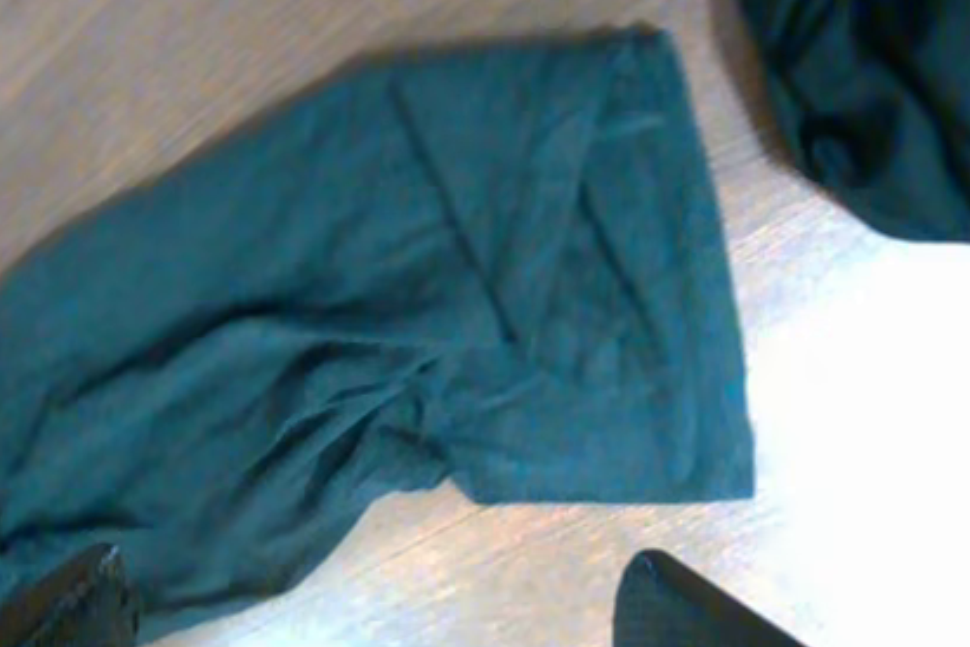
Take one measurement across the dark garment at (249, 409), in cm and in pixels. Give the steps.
Physical size ≈ 24.7 cm
Endpoints: (190, 164), (292, 587)
Size in pixels = sqrt((292 - 190)^2 + (587 - 164)^2) = 435 px
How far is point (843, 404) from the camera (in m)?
0.360
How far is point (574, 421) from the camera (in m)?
0.389
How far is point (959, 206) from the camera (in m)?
0.307
